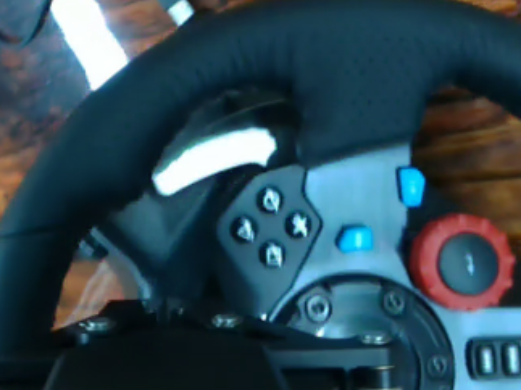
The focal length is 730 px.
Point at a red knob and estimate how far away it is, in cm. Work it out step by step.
Location: (462, 258)
Opposite edges: (410, 254), (512, 269)
Size in the image = sqrt((512 - 410)^2 + (269 - 254)^2) = 103 px
Physical size ≈ 3.6 cm
Distance from the camera = focal length * physical size / size in the image = 730 * 3.6 / 103 = 25.5 cm
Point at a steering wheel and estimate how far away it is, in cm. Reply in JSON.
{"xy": [358, 50], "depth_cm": 25.2}
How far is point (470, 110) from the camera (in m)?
0.371
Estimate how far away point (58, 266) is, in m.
0.246
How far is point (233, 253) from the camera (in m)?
0.266
